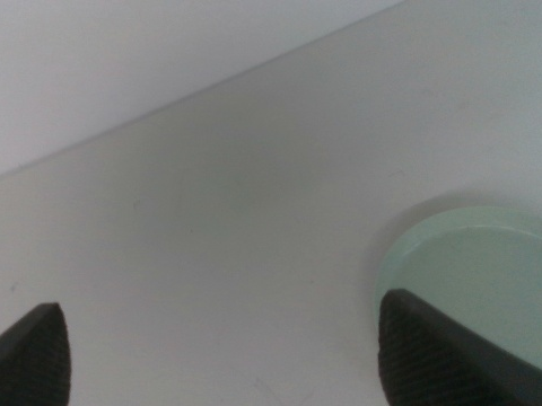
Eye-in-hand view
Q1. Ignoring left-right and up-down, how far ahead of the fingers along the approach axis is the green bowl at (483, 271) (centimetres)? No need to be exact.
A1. 29

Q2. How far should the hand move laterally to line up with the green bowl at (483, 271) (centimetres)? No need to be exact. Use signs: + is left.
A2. -23

